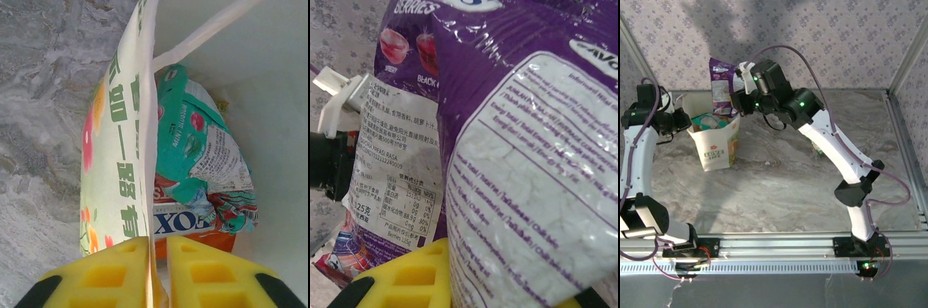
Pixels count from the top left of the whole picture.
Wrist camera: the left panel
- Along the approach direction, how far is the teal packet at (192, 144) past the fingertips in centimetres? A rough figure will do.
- 7cm
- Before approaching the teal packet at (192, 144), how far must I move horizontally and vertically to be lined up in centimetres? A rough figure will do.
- right: 2cm, up: 1cm
